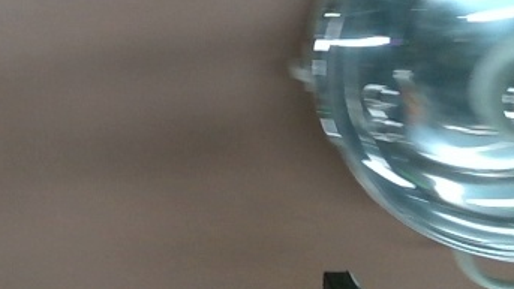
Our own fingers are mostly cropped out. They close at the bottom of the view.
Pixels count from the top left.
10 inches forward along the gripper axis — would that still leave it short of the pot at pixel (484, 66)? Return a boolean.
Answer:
false
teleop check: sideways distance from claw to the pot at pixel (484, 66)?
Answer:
17.9 centimeters to the right.
